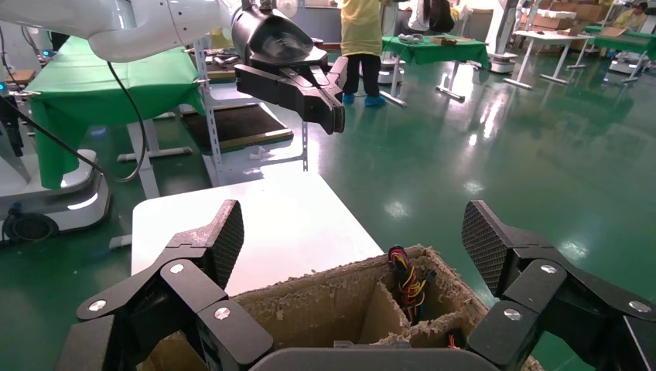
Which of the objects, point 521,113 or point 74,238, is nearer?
point 74,238

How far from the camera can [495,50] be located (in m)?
4.55

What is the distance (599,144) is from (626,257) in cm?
147.0

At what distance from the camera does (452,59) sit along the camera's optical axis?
10.481 feet

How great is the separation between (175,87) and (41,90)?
39.8cm

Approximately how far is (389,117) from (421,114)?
0.33 m

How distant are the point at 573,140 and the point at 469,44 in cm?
126.5

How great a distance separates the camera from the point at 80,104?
1112mm

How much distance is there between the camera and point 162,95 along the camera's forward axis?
3.973 ft

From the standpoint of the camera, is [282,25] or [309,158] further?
[309,158]

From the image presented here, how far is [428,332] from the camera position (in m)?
0.40

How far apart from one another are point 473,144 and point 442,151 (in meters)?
0.31

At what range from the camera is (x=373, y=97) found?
3.52 m

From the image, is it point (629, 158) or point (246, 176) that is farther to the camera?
point (629, 158)

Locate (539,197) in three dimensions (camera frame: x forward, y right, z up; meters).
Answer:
(2.126, 1.327, -0.052)

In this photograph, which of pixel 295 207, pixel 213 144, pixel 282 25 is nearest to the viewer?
pixel 282 25

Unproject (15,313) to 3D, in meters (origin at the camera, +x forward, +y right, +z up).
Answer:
(1.314, -1.233, -0.487)

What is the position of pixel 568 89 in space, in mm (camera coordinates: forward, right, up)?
(3948, 2820, 1185)

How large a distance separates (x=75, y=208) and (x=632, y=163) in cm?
357.0

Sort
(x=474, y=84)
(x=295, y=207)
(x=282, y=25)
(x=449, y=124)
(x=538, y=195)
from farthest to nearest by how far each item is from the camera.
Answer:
1. (x=474, y=84)
2. (x=449, y=124)
3. (x=538, y=195)
4. (x=295, y=207)
5. (x=282, y=25)

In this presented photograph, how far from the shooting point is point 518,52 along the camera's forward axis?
16.266 feet

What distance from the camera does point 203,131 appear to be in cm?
189.8

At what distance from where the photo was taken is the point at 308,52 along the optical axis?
335 mm
